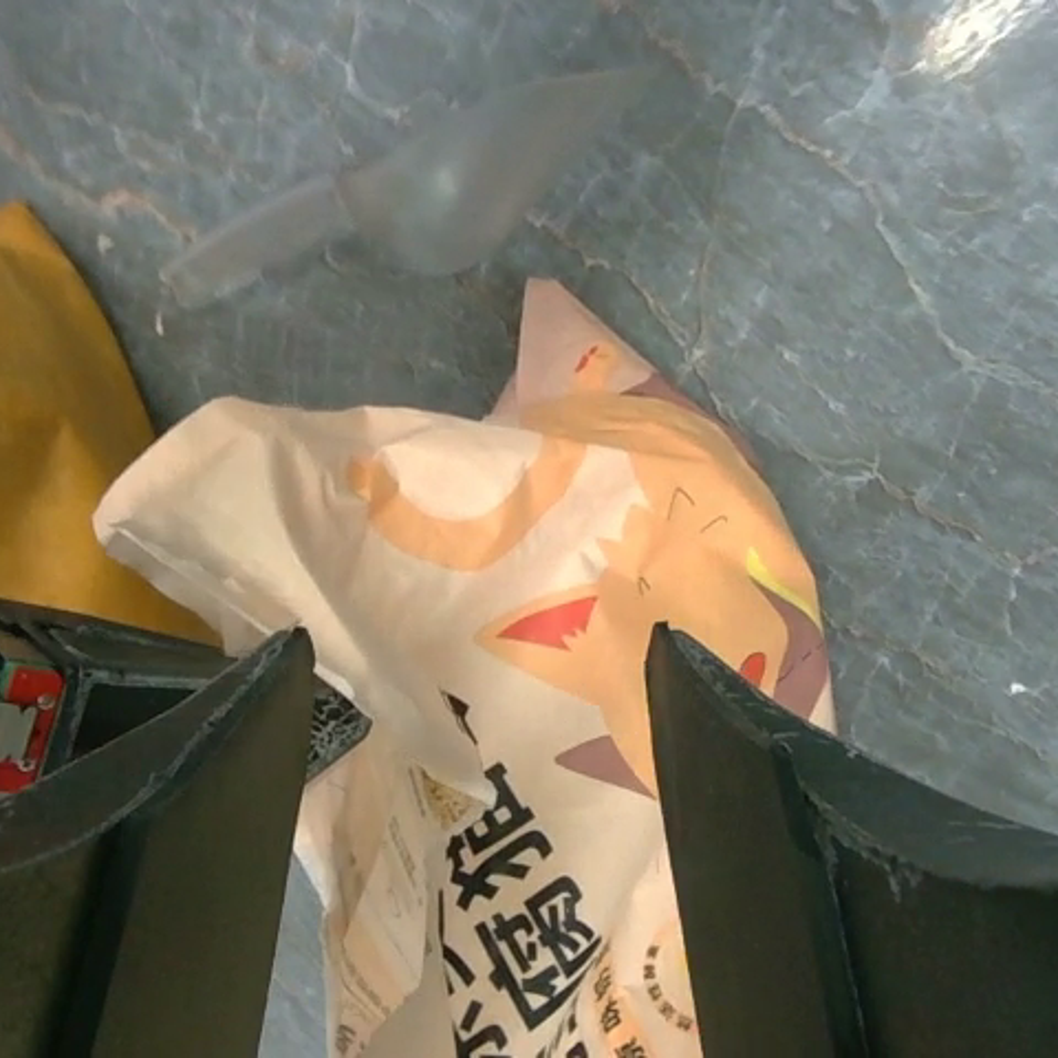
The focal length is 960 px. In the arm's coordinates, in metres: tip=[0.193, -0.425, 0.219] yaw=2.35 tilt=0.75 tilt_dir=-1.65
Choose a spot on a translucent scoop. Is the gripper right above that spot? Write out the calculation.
Translucent scoop: at (439, 199)
Where the gripper would land: (803, 411)
Offset right in the image ~ -0.139 m
Offset up in the image ~ 0.066 m
Image right, in the arm's axes = (cos(yaw), sin(yaw)) = (cos(2.35), sin(2.35)) = (-0.703, 0.711)
Image up, in the arm's axes = (-sin(yaw), cos(yaw)) = (-0.711, -0.703)
Move = offset right * image right + offset up * image up = -0.139 * (-0.703, 0.711) + 0.066 * (-0.711, -0.703) = (0.051, -0.145) m
New position = tip + move = (0.193, -0.425) + (0.051, -0.145) = (0.244, -0.570) m
Length of the move = sqrt(0.051**2 + (-0.145)**2) = 0.154 m
Lined up (within 0.02 m)? 0.154 >= 0.02, so no
